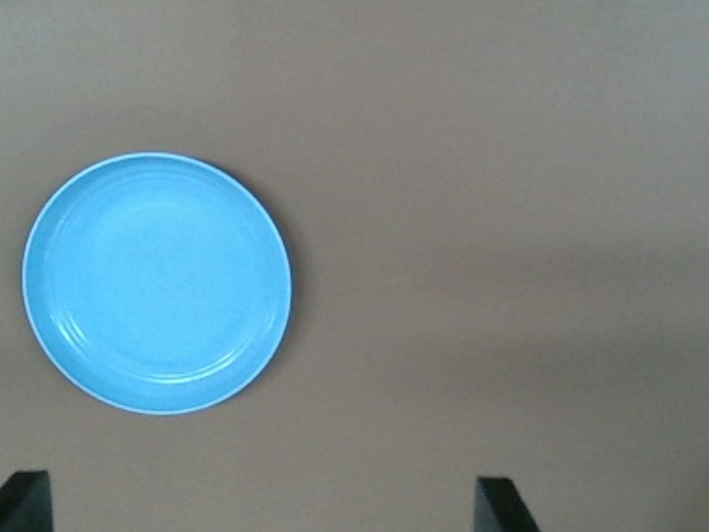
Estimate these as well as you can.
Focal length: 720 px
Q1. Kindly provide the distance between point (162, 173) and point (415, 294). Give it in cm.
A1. 21.1

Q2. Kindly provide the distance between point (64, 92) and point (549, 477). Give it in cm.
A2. 48.2

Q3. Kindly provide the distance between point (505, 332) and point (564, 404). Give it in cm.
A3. 7.8

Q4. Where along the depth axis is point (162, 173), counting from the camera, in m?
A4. 0.519

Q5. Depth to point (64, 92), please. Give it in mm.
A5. 511

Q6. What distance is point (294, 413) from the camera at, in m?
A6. 0.575

